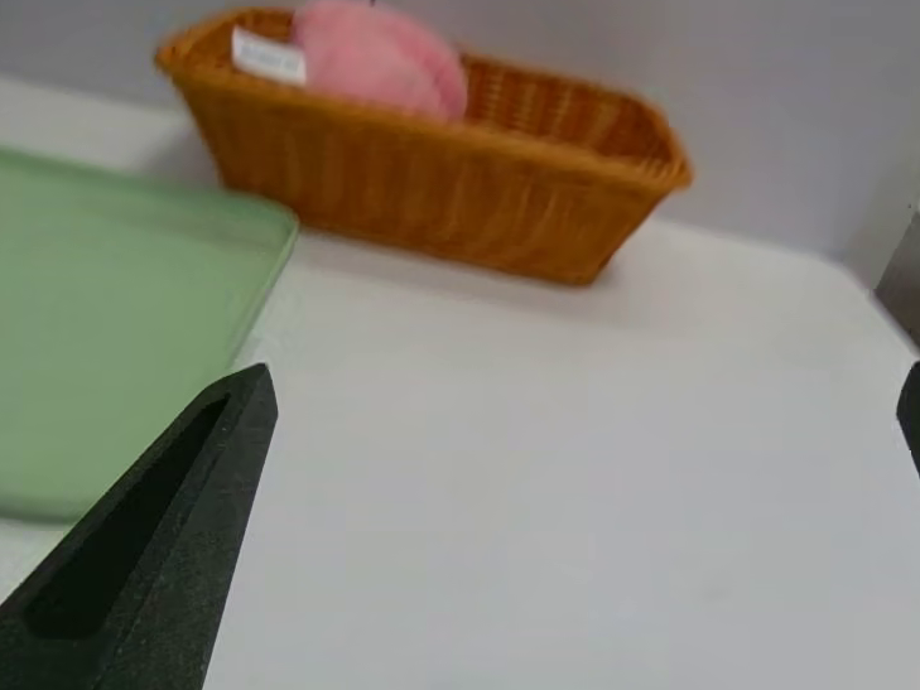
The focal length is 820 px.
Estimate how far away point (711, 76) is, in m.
0.583
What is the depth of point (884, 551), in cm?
34.6
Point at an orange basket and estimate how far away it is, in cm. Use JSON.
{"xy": [444, 193], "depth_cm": 44.8}
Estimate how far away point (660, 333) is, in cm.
47.2
